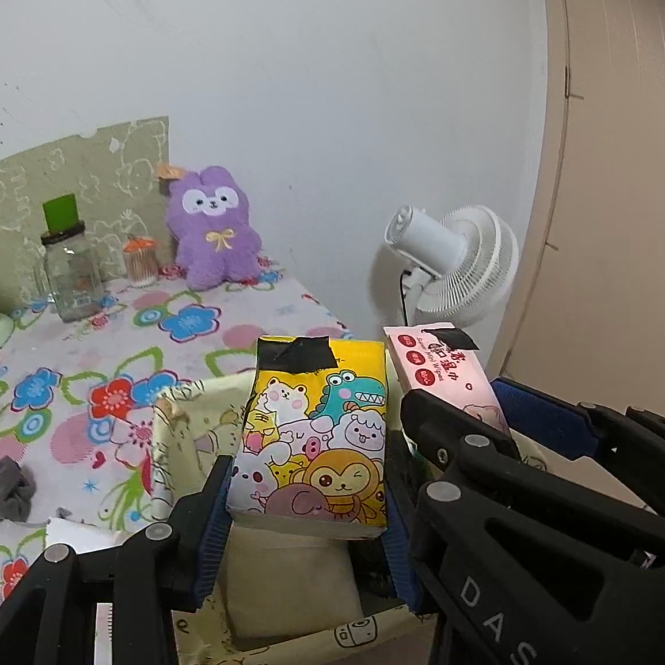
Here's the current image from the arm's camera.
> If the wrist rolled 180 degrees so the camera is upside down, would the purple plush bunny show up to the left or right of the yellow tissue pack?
right
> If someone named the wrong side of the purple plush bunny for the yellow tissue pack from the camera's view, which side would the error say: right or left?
left
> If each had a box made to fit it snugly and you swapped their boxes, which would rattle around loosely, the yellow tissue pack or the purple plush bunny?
the yellow tissue pack
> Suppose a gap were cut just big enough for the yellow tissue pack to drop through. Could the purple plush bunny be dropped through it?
no
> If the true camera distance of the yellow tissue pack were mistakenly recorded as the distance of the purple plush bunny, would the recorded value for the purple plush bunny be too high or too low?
too low
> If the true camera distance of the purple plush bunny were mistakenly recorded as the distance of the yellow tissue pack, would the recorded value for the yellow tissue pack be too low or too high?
too high
